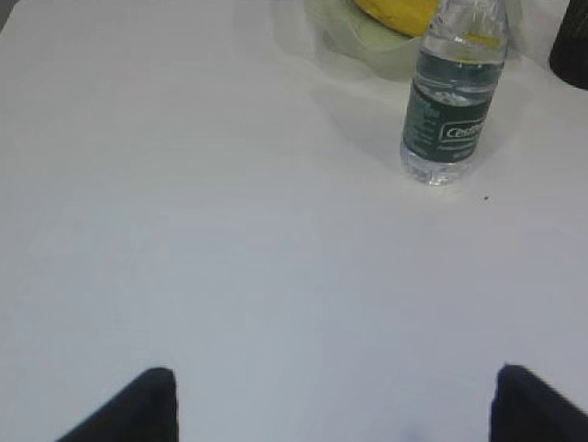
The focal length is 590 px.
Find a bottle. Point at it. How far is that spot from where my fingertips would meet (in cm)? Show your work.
Where the fingertips would meet: pixel (333, 408), depth ≈ 12.0 cm
Bottle: pixel (462, 49), depth ≈ 38.9 cm
Forward = object depth − fingertip depth = 38.9 − 12.0 = 26.9 cm
Right of the fingertips ≈ 8.9 cm
Down from the fingertips ≈ -16.4 cm
Total distance = √(forward² + right² + down²) = √(26.9² + 8.9² + (-16.4)²) = 32.7 cm
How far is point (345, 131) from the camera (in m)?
0.51
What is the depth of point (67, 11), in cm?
61.5
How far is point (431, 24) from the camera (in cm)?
39.9
